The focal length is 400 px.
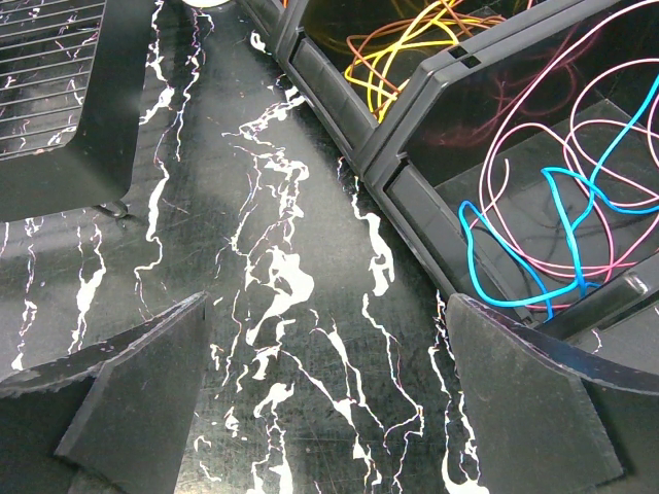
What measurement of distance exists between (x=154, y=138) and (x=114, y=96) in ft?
0.176

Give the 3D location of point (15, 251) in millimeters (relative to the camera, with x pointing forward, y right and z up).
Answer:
(265, -211, 0)

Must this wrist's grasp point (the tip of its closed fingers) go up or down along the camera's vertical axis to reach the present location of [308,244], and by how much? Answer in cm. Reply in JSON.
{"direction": "up", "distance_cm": 2.3}

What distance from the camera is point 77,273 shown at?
251 millimetres

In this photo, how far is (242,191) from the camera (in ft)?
0.863

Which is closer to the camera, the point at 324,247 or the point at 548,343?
the point at 548,343

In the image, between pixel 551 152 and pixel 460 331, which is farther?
pixel 551 152

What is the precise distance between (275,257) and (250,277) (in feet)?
0.060

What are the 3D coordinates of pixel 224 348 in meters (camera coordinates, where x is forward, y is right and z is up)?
(0.217, -0.058, -0.052)

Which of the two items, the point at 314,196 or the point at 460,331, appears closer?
the point at 460,331

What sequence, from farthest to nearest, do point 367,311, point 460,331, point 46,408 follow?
point 367,311, point 460,331, point 46,408

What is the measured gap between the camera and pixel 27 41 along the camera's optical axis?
377mm

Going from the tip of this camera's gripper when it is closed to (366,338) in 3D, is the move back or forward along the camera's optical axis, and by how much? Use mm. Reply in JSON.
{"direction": "forward", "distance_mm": 60}

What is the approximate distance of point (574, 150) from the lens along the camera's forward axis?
0.239m

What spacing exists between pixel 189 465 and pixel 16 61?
0.393m

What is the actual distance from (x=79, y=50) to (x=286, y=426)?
37.5 centimetres

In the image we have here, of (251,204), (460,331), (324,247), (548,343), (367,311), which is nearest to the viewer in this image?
(548,343)

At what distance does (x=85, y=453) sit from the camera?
0.072 m

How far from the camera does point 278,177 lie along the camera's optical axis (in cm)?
26.5

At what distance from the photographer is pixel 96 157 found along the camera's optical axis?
22.3cm

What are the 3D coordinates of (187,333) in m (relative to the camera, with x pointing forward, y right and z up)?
(0.122, -0.044, -0.025)

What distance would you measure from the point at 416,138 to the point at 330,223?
7.5 cm

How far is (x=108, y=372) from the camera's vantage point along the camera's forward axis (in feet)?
0.263

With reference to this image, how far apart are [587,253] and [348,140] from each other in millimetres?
141

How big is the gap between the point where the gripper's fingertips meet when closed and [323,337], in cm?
6.8

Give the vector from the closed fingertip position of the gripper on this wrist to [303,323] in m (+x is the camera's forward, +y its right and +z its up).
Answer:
(0.068, -0.015, -0.020)

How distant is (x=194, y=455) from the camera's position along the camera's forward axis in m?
0.194
